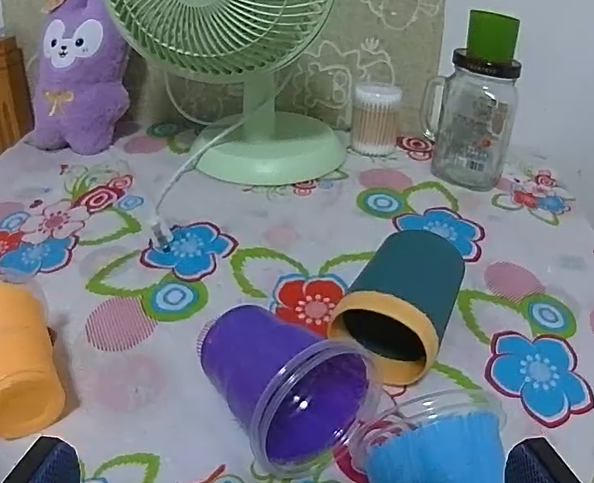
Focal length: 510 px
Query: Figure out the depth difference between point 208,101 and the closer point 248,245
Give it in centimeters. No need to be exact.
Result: 23
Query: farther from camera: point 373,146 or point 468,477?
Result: point 373,146
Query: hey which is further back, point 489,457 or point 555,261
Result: point 555,261
